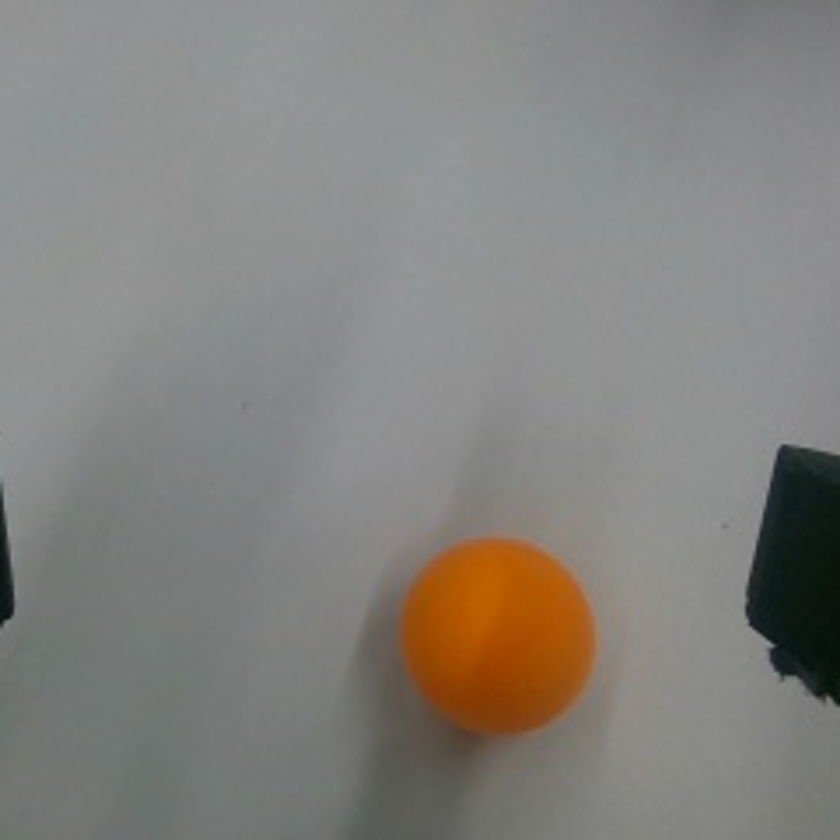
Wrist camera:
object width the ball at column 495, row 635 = 0.04 m.
